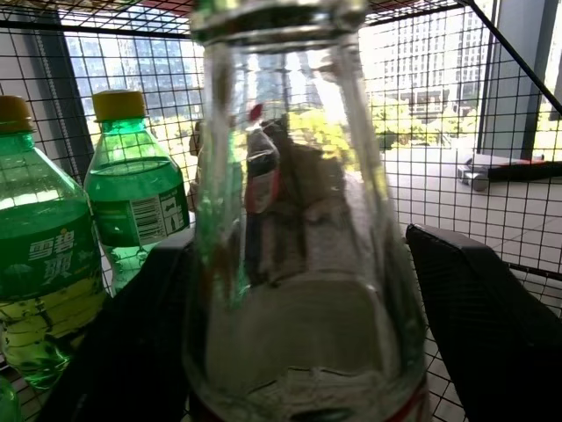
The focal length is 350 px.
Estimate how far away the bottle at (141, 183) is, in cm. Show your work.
Actual span ≈ 5.5 cm
Edges: (89, 197), (181, 173)
Span in pixels = √((181 − 89)² + (197 − 173)²) = 95 px
Distance = focal length × actual span / span in pixels = 350 × 5.5 / 95 = 20.3 cm
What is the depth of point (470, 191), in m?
0.481
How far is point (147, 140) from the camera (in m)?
0.216
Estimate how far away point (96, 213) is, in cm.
20.2
